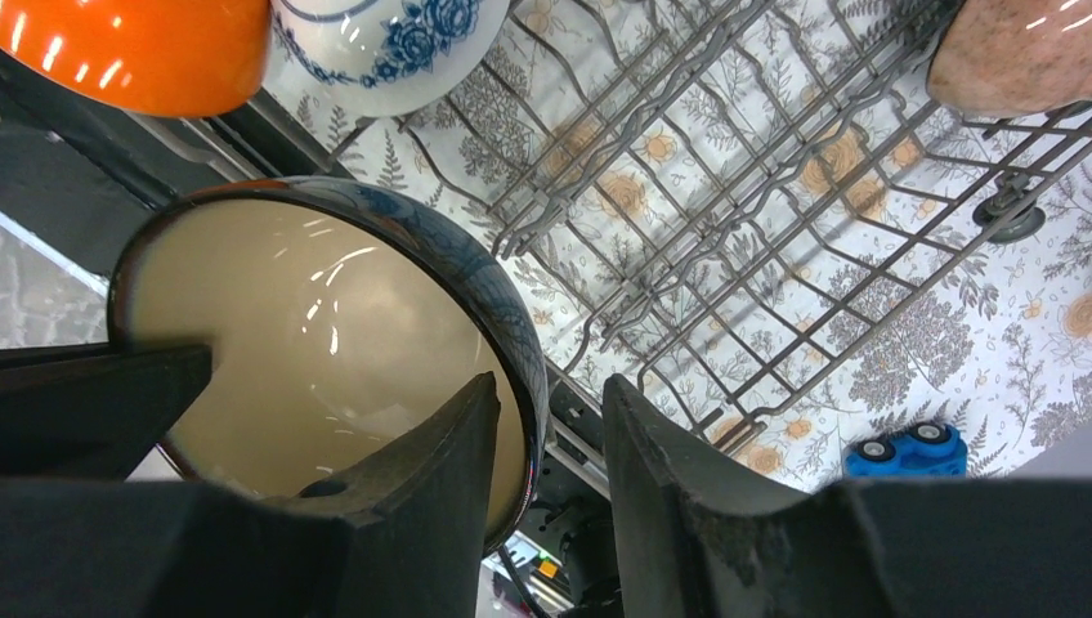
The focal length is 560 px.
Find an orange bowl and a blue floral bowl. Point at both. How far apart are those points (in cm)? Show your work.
Orange bowl: at (161, 57), depth ≈ 21.5 cm
Blue floral bowl: at (388, 52), depth ≈ 22.7 cm
Difference across the image ≈ 8.5 cm
Depth difference = 22.7 - 21.5 = 1.2 cm
Straight-line distance = √(difference across the image² + depth difference²) = √(8.5² + 1.2²) = 8.6 cm
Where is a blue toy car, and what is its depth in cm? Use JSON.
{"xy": [922, 451], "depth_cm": 44.8}
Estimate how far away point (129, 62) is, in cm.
21.0
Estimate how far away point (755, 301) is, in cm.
40.3
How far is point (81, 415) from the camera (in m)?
0.14
